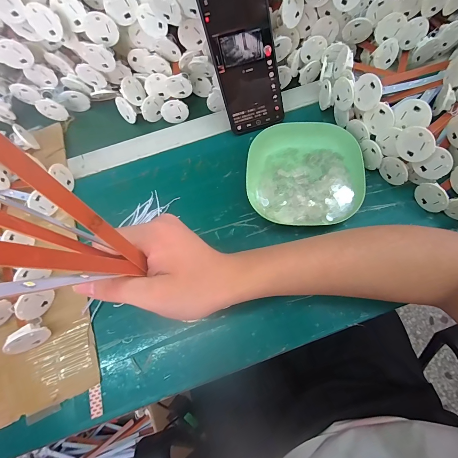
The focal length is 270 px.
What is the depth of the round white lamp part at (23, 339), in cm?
29.6
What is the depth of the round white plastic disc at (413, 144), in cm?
29.6
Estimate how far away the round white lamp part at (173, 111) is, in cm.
41.0
